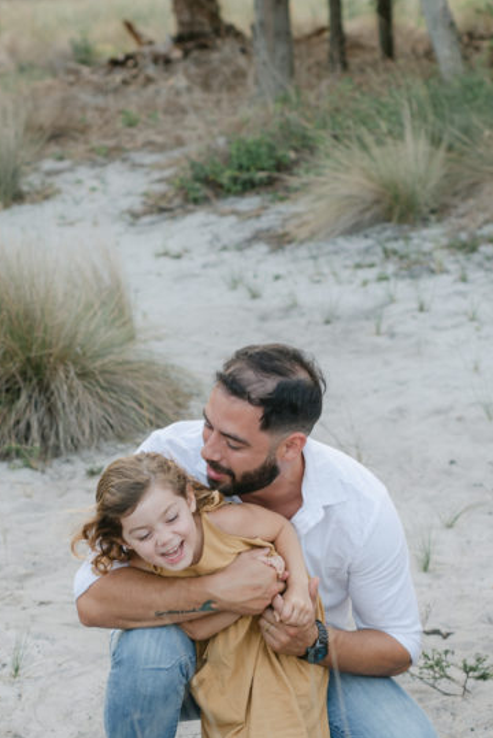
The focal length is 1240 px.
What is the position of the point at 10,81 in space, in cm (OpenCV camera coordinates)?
(-288, -351, 1517)

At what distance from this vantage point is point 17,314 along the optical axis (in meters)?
5.26

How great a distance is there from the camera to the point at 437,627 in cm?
368

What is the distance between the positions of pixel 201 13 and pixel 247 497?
13208 millimetres

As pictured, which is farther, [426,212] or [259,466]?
[426,212]

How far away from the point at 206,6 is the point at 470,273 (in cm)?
890

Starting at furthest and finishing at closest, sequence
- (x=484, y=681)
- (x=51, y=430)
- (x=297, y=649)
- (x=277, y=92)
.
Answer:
1. (x=277, y=92)
2. (x=51, y=430)
3. (x=484, y=681)
4. (x=297, y=649)

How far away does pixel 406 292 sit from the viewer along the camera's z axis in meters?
7.11

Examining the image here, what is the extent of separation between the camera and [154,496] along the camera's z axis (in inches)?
96.9

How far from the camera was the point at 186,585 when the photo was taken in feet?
8.42

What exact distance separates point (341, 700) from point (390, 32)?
1320 centimetres

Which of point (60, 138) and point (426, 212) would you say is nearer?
point (426, 212)

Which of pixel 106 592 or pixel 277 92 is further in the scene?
pixel 277 92

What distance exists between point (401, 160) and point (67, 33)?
13.5 meters

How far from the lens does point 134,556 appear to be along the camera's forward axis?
104 inches

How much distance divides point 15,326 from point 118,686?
112 inches

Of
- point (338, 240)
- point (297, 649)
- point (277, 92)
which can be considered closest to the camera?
point (297, 649)

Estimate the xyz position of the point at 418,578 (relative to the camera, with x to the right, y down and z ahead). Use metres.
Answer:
(0.56, 0.68, 3.99)

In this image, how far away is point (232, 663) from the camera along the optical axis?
2607 millimetres

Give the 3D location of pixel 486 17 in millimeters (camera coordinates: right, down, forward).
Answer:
(3728, -5463, 18924)

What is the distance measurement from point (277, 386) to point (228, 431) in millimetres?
140

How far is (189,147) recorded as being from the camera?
11504 mm

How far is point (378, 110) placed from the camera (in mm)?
9615
